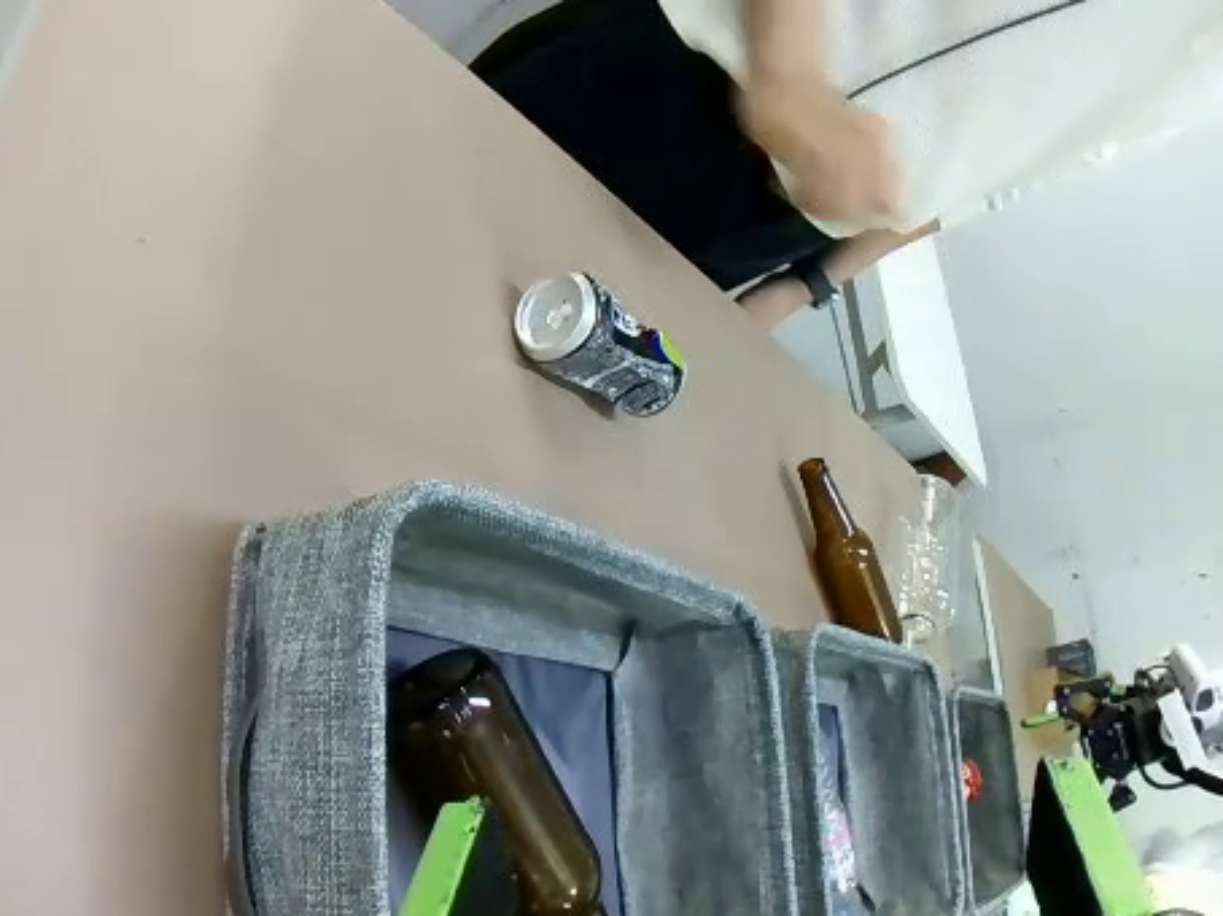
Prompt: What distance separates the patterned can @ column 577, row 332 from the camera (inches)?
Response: 19.7

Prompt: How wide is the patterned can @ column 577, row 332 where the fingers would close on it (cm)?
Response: 5.2

